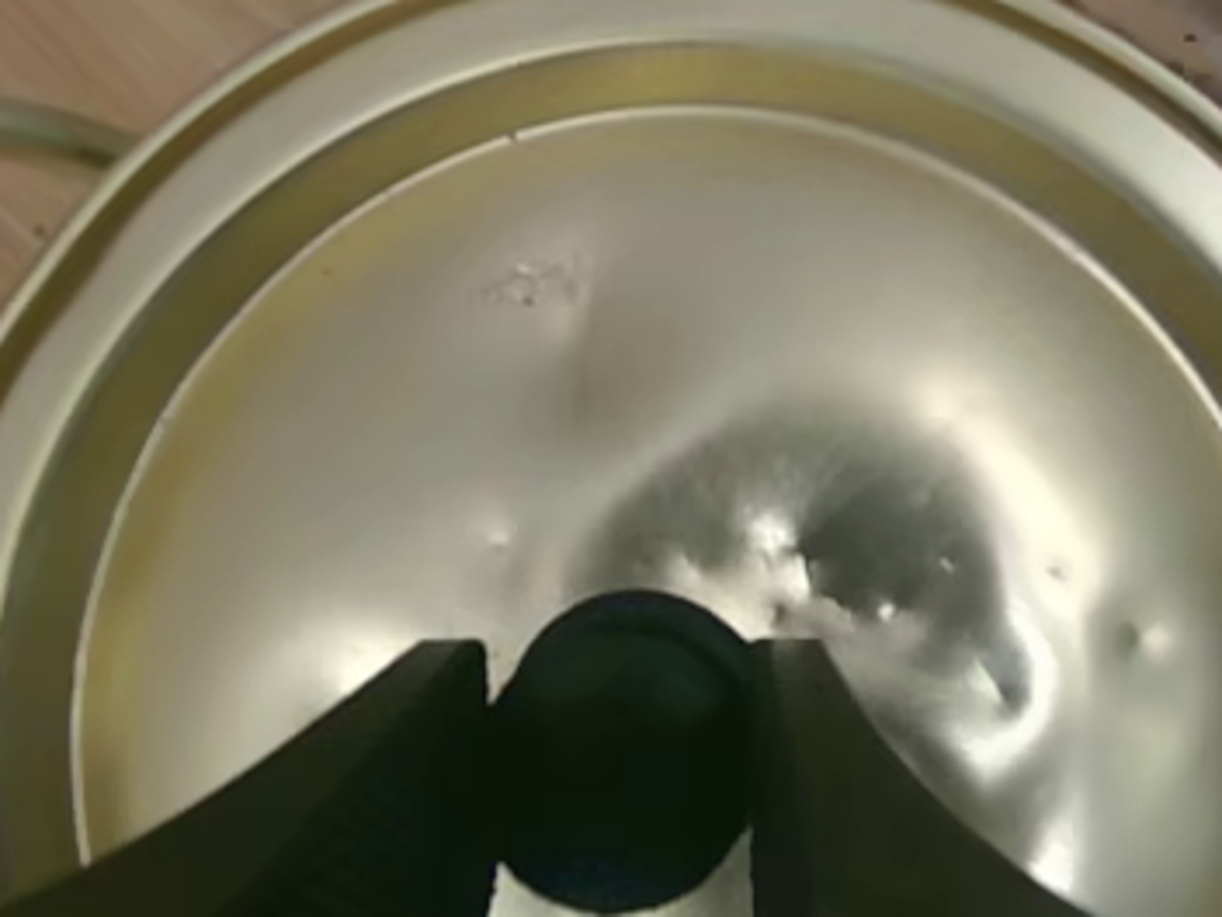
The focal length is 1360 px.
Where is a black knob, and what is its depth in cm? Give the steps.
Pixel: (626, 752)
Edge pixels: (623, 595), (623, 915)
Apparent size = 915 - 595 = 320 px
Actual size ~ 2.9 cm
Depth = focal length * actual size / apparent size = 1360 * 2.9 / 320 = 12.3 cm
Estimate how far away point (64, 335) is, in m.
0.15
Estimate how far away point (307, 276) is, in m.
0.15
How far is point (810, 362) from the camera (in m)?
0.15
